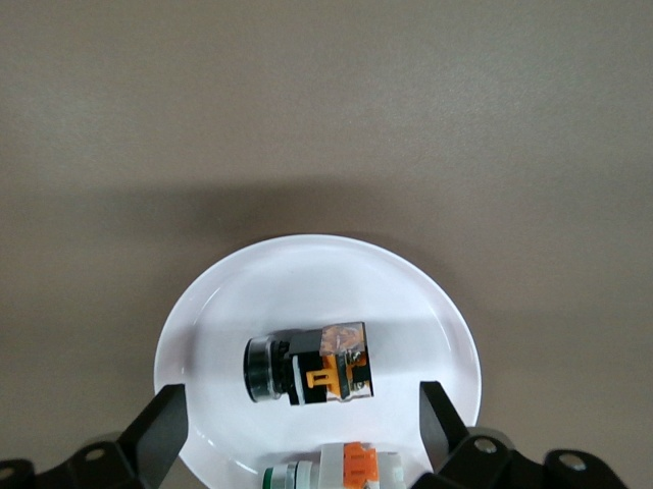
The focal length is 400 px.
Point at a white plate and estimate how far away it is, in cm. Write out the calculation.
Position in the image: (304, 280)
Endpoints: (155, 366), (477, 354)
Size in pixels = √((477 - 155)² + (366 - 354)²) = 322 px
Actual size ≈ 18.0 cm
Distance from the camera = focal length · actual size / size in pixels = 400 · 18.0 / 322 = 22.4 cm
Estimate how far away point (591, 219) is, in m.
0.214
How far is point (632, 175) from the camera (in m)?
0.208
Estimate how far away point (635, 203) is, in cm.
21.1
